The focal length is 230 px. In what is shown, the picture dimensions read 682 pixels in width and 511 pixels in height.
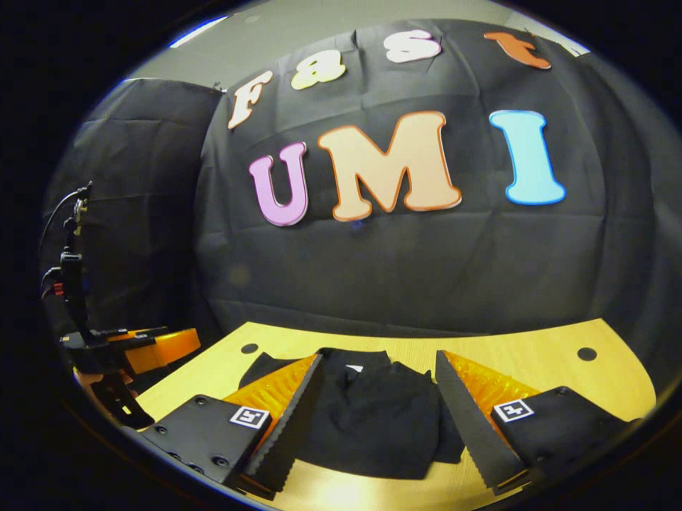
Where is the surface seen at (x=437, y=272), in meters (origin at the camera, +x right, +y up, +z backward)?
(0.252, -0.046, -0.577)

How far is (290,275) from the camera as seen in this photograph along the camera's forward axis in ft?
2.633

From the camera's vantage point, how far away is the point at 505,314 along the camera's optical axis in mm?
490

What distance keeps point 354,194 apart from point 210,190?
669 millimetres

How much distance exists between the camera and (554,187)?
37.6 cm

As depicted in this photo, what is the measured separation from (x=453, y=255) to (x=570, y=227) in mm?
342

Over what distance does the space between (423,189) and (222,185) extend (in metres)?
0.773

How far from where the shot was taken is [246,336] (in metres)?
0.599

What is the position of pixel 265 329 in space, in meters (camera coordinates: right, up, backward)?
(-0.229, -0.239, -0.634)

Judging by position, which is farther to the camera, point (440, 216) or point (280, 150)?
point (280, 150)

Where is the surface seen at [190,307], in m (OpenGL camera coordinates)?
(-0.722, -0.249, -0.907)

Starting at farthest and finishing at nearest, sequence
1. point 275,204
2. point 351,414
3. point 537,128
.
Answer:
point 275,204 → point 537,128 → point 351,414

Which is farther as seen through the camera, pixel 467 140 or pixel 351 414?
pixel 467 140

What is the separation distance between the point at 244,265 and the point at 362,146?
0.656m

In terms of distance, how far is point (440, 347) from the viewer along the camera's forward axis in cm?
42.7

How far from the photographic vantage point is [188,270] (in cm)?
92.6

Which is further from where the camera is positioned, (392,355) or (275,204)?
(275,204)

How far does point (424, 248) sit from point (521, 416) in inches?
22.48

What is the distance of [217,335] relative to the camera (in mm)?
1033

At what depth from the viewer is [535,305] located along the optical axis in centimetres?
44.2

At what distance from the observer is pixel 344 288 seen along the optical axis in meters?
0.717

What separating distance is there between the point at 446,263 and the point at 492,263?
0.123 m

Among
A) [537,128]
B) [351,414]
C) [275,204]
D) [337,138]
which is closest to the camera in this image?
[351,414]
